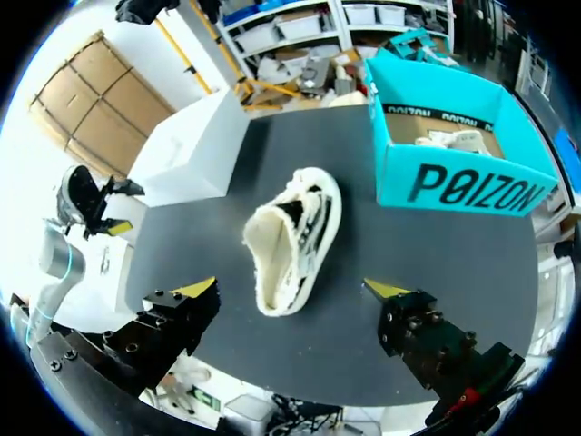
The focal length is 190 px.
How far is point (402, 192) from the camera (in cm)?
26.3
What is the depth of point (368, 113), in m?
0.424
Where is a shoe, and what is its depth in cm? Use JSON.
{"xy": [290, 236], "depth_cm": 23.3}
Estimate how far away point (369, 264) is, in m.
0.288
